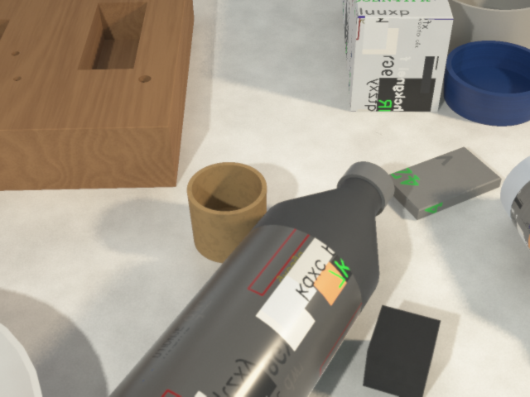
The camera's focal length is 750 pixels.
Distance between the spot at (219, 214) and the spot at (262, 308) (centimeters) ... 9.6 cm
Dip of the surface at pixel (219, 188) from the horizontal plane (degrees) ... 89°
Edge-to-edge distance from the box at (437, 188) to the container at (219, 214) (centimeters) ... 8.4 cm
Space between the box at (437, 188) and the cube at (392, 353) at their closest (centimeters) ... 9.6 cm
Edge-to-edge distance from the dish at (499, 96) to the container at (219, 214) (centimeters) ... 17.6 cm
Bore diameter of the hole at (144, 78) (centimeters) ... 0.8 cm
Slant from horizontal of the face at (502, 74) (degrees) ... 0°
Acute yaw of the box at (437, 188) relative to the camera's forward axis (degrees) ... 63°
